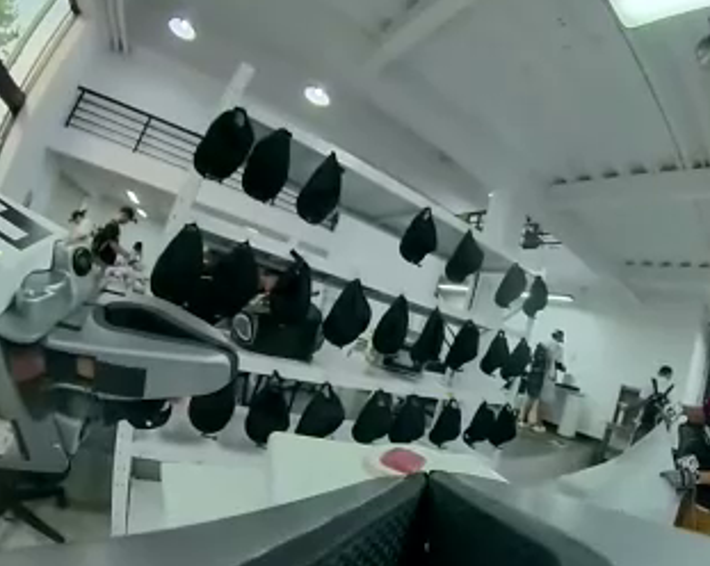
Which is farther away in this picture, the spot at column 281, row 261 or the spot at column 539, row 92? I'd go with the spot at column 539, row 92.
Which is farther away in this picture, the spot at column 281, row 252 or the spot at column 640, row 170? I'd go with the spot at column 640, row 170.
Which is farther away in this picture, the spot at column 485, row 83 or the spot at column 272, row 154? I'd go with the spot at column 485, row 83.
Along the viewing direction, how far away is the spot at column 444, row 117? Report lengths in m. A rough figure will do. It's 2.3 m away.
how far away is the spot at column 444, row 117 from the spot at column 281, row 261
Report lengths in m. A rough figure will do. About 1.8 m apart.
